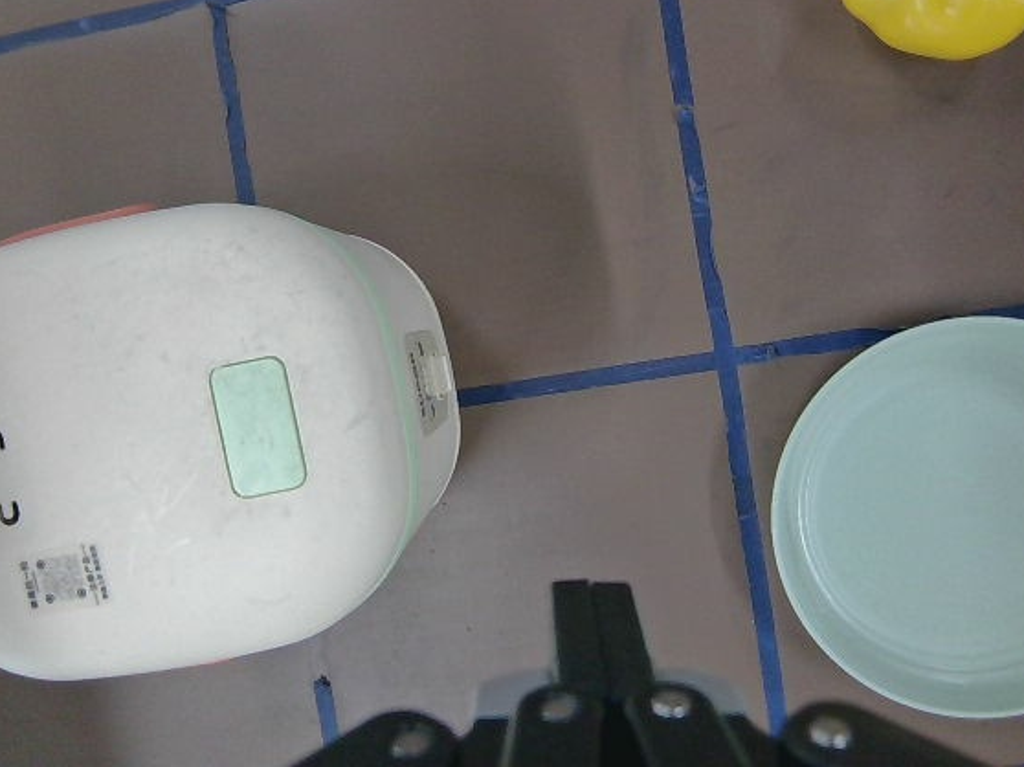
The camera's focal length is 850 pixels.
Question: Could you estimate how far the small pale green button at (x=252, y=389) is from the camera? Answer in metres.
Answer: 0.285

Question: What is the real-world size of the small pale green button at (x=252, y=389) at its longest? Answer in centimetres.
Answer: 4.4

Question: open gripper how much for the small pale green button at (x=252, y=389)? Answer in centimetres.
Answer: 2.6

